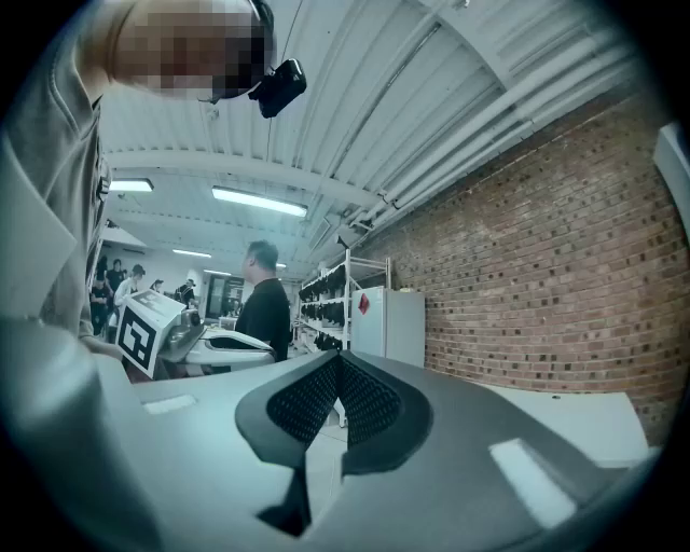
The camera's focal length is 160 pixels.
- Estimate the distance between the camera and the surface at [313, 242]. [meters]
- 3.19 m.
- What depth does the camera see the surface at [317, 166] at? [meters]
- 1.74 m.
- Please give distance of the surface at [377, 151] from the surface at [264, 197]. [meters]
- 1.37 m.
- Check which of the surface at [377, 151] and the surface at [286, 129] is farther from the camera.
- The surface at [377, 151].
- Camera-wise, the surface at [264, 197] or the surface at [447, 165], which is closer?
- The surface at [447, 165].
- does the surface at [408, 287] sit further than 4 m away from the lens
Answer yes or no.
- No.
